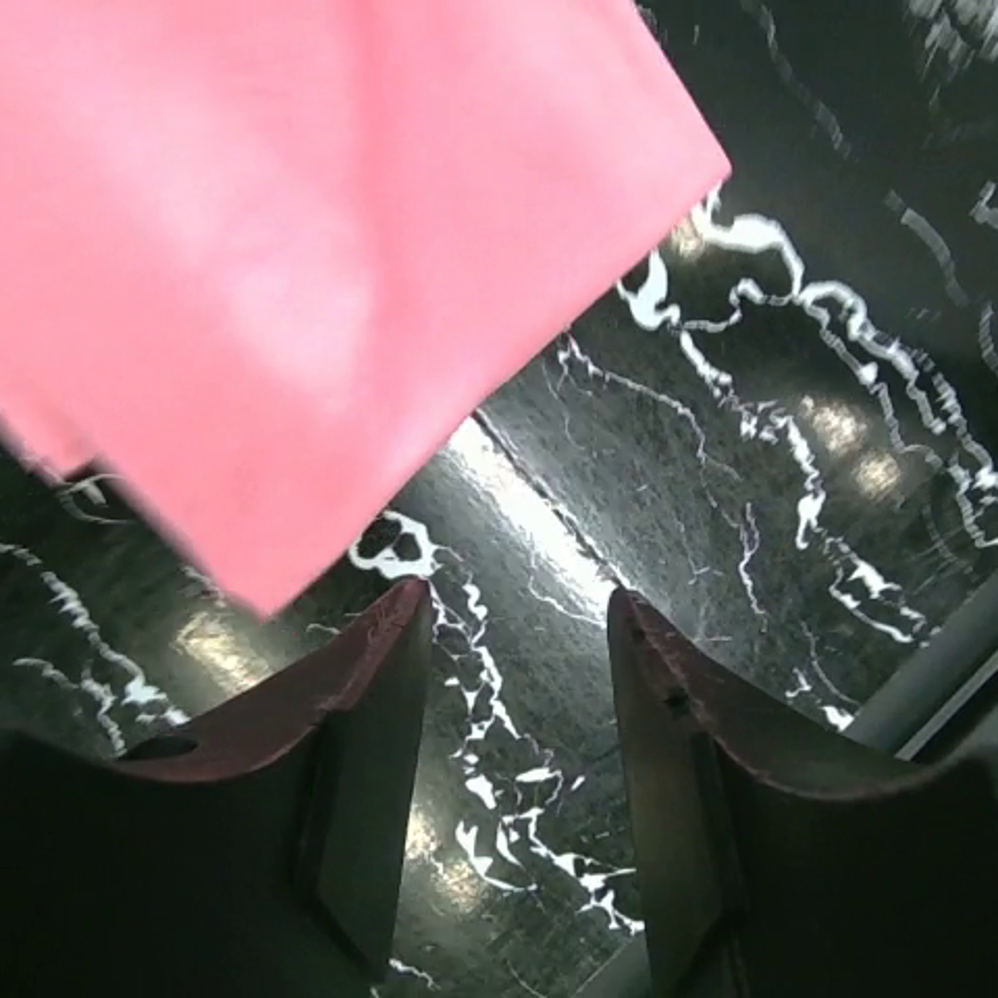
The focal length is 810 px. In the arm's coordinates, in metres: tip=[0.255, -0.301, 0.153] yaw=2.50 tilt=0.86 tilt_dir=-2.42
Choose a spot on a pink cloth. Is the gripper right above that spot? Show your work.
Pink cloth: at (231, 248)
Spot straight below the gripper: (431, 551)
Gap right in the picture: about -0.062 m
Gap up in the picture: about 0.093 m
Picture right, in the arm's axes = (cos(yaw), sin(yaw)) = (cos(2.50), sin(2.50)) = (-0.801, 0.598)
Picture up, in the arm's axes = (-sin(yaw), cos(yaw)) = (-0.598, -0.801)
Move = gap right * picture right + gap up * picture up = -0.062 * (-0.801, 0.598) + 0.093 * (-0.598, -0.801) = (-0.006, -0.112) m
Target = tip + move = (0.255, -0.301) + (-0.006, -0.112) = (0.249, -0.413) m
Distance to move = sqrt((-0.006)^2 + (-0.112)^2) = 0.112 m
Lined up (within 0.02 m)? 0.112 >= 0.02, so no
